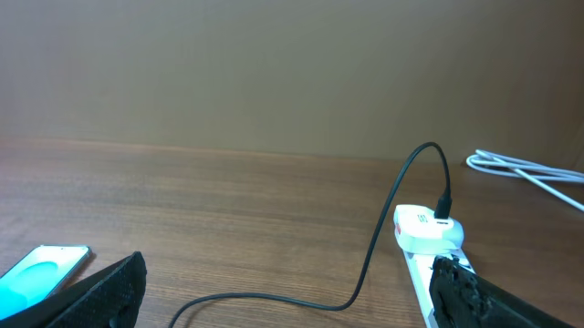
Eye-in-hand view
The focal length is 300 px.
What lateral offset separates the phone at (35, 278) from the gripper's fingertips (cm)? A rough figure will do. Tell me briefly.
Maybe 27 cm to the left.
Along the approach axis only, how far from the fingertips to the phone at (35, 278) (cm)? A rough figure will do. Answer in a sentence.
It's 16 cm.
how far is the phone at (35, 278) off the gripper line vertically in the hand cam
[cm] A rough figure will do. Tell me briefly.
About 17 cm down.
